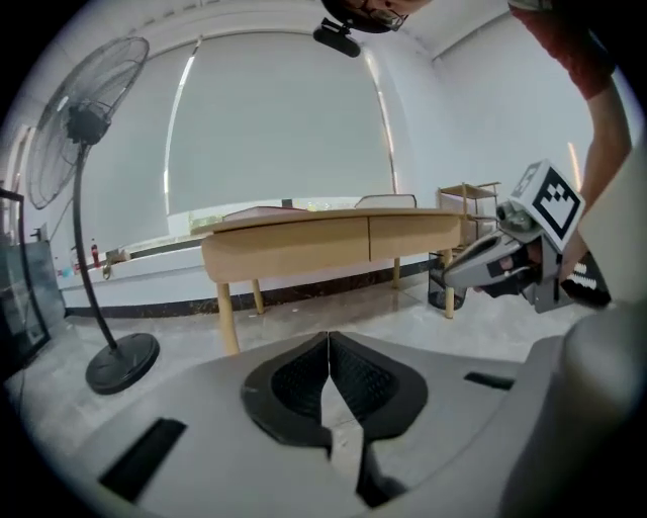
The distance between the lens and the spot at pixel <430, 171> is 1.10 meters.
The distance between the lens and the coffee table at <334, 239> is 0.36 meters.
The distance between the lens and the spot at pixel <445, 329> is 0.53 meters.
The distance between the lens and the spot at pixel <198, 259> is 0.74 meters.
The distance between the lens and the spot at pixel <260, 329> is 0.68 meters.
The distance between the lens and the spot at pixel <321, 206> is 1.07 meters.
